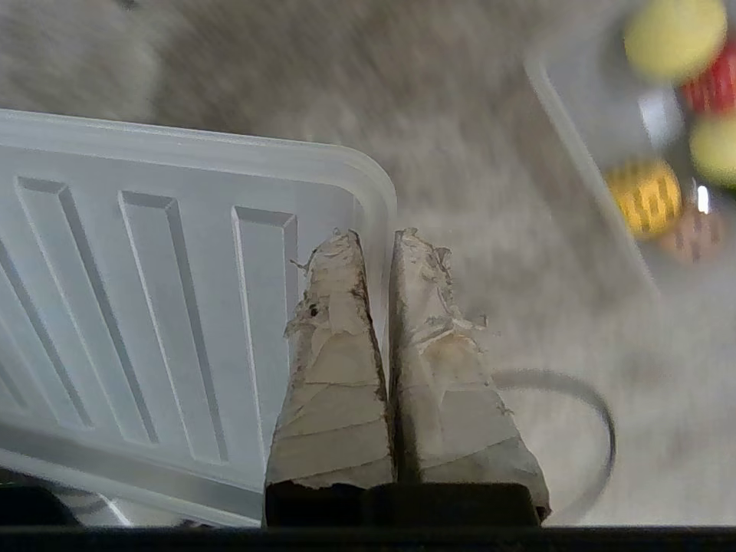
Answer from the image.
(1) From where this photo was taken, how far away is the spot at (715, 310)?
Solution: 54.3 cm.
(2) Depth of the spot at (382, 27) from the viewer?
Solution: 40.5 cm.
(3) What's the camera depth reading for the spot at (563, 359)?
Solution: 56.3 cm.
